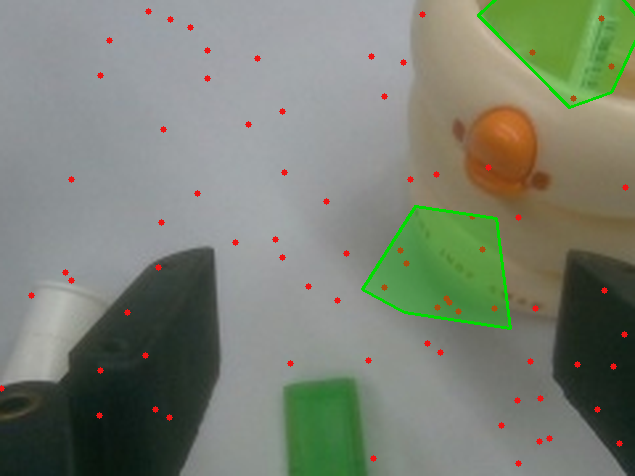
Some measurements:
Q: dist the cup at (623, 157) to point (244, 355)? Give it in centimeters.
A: 13.6 centimetres
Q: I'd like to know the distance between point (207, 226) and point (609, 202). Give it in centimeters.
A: 15.0 centimetres
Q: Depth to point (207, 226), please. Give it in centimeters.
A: 22.9 centimetres
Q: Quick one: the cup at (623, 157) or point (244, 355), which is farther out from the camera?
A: Point (244, 355)
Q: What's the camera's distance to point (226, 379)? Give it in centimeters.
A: 19.8 centimetres
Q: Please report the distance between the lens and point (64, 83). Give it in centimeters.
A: 27.5 centimetres
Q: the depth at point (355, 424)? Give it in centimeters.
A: 17.4 centimetres
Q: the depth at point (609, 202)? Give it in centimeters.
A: 12.5 centimetres
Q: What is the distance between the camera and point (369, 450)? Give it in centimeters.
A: 18.1 centimetres
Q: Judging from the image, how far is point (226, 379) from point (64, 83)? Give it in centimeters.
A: 16.9 centimetres
